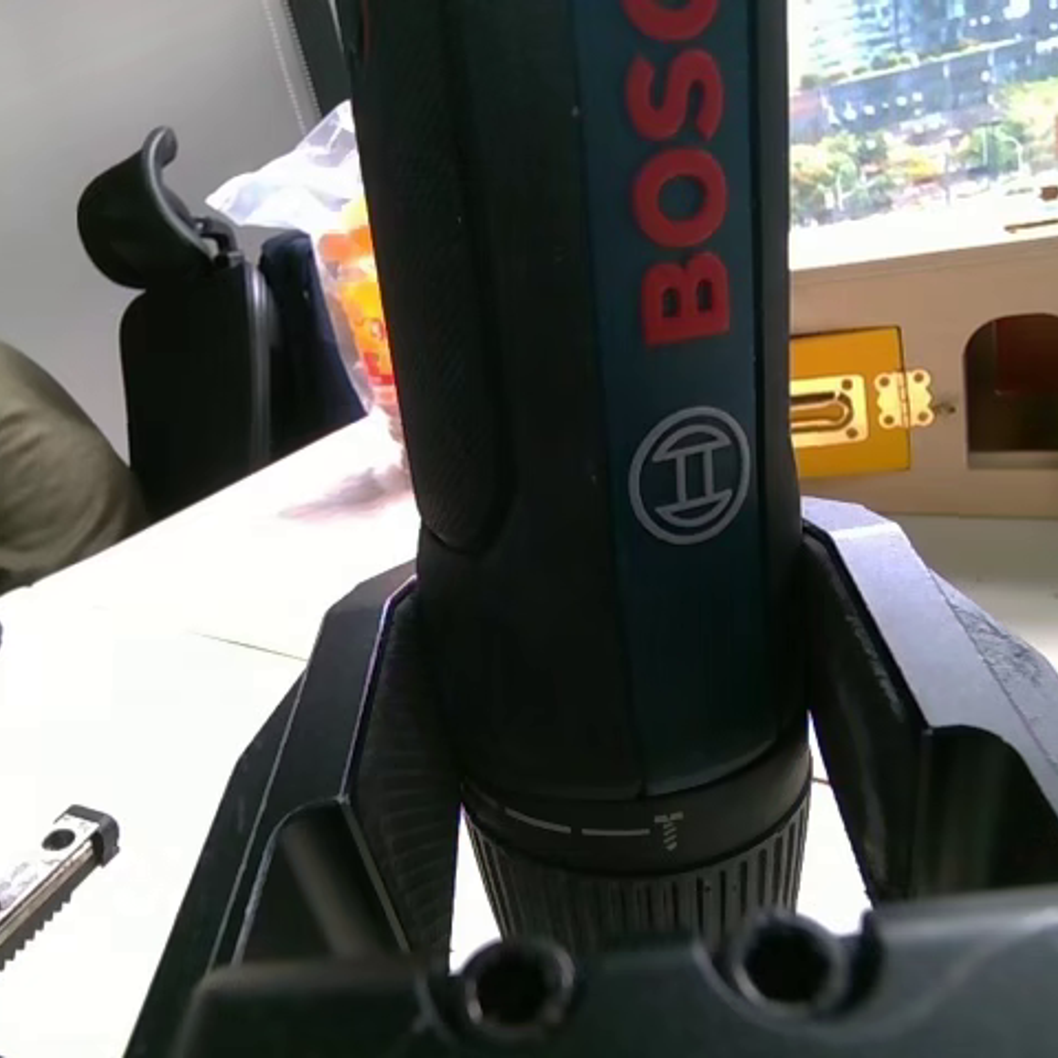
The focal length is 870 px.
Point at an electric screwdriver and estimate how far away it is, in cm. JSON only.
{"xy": [576, 170], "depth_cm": 5.9}
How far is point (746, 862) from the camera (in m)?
0.083
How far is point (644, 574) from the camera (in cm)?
6.9
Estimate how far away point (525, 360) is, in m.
0.064
